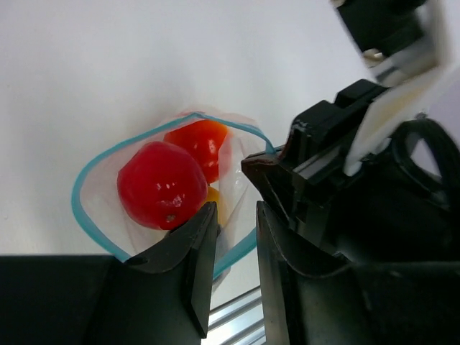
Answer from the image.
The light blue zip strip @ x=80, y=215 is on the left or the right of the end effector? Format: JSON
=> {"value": "left"}
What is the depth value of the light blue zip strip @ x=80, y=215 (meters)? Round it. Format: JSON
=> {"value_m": 0.29}
